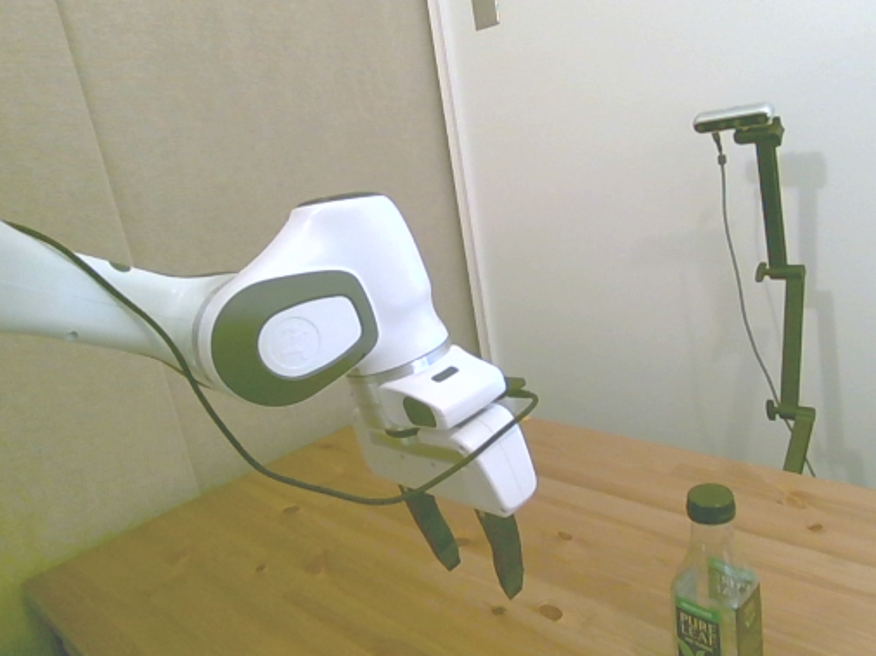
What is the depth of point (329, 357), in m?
0.448
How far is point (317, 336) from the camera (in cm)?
44.3
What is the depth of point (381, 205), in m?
0.494
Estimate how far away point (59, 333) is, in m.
0.458
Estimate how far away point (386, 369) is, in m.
0.501
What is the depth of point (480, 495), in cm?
50.6
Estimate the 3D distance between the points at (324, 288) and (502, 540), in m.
0.247
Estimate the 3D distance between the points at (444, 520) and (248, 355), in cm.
27.2
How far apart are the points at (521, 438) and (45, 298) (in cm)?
33.6
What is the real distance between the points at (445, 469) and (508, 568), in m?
0.099
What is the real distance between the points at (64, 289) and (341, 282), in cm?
18.7
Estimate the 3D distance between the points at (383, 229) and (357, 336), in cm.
8.3
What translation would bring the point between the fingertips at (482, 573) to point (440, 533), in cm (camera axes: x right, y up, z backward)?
-3.9, 2.9, -1.9
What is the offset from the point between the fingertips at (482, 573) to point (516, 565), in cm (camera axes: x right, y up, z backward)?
3.1, 2.2, 4.0
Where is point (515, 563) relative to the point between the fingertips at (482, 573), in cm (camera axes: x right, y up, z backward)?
2.9, 2.5, 4.2
